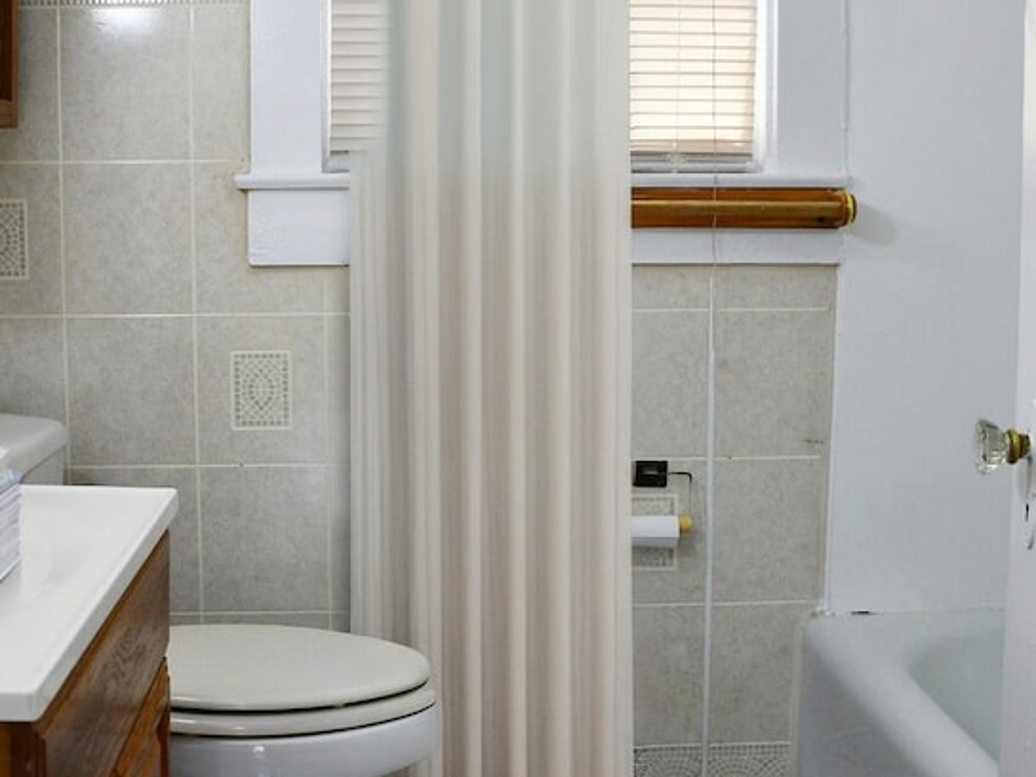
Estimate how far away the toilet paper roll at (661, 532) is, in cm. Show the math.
Edges: (630, 530), (691, 530)
Actual size ≈ 10.1 cm
Size in the image = 691 − 630 = 61 px
Focal length ≈ 1470 px
Depth = focal length × actual size ÷ size in the image = 1470 × 10.1 ÷ 61 = 243.4 cm
